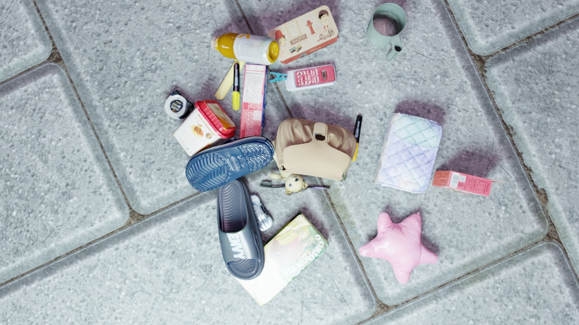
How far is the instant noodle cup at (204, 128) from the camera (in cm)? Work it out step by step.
Opposite edges: (180, 145), (224, 111)
Physical size parallel to the image plane ≈ 14.4 cm
Apparent size = √((224 - 180)² + (145 - 111)²) = 56 px
Focal length ≈ 420 px
Distance = focal length × physical size / apparent size = 420 × 14.4 / 56 = 108.0 cm
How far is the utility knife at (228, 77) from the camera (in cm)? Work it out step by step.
Opposite edges: (240, 60), (218, 99)
Physical size parallel to the image plane ≈ 12.0 cm
Apparent size = √((240 - 218)² + (99 - 60)²) = 45 px
Distance = focal length × physical size / apparent size = 420 × 12.0 / 45 = 112.0 cm
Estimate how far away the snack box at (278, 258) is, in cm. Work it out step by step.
Opposite edges: (247, 291), (316, 228)
Physical size parallel to the image plane ≈ 24.4 cm
Apparent size = √((316 - 247)² + (291 - 228)²) = 93 px
Distance = focal length × physical size / apparent size = 420 × 24.4 / 93 = 110.2 cm
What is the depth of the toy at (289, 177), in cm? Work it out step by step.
Opposite edges: (274, 157), (299, 191)
Physical size parallel to the image plane ≈ 11.1 cm
Apparent size = √((299 - 274)² + (191 - 157)²) = 42 px
Distance = focal length × physical size / apparent size = 420 × 11.1 / 42 = 111.0 cm
